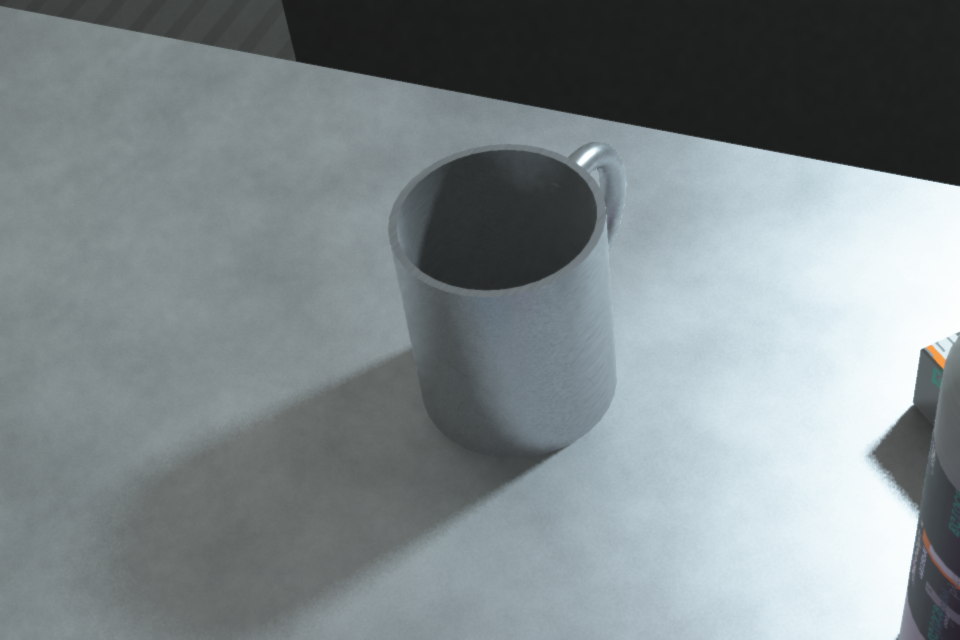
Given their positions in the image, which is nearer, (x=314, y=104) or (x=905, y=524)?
(x=905, y=524)

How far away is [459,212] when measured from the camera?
577 millimetres

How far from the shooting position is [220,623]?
0.54 metres

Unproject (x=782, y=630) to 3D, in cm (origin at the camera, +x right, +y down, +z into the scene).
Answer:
(9.9, 10.1, 51.5)

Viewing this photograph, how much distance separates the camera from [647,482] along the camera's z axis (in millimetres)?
561

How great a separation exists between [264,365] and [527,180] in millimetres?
132

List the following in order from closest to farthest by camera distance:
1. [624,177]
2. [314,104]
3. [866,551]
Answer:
1. [866,551]
2. [624,177]
3. [314,104]

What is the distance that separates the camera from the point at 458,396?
55.7 cm

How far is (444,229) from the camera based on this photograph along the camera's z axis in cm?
57.7

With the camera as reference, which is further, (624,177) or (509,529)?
(624,177)

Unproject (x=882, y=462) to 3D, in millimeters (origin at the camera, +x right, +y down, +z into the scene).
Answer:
(142, 50, 556)

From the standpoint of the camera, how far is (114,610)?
1.799ft

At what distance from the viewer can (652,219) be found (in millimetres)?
650

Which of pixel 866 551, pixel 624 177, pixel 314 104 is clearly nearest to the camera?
pixel 866 551

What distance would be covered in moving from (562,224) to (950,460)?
0.21 metres

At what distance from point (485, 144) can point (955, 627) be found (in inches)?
12.80

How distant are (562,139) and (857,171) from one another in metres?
0.13

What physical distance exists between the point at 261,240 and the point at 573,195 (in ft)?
0.54

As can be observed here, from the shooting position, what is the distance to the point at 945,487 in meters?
0.41

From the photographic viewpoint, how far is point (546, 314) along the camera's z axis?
0.52 meters

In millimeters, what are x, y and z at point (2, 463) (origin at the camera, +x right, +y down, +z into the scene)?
(-181, 54, 599)

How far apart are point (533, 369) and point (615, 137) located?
180 mm

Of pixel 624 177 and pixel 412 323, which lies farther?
pixel 624 177
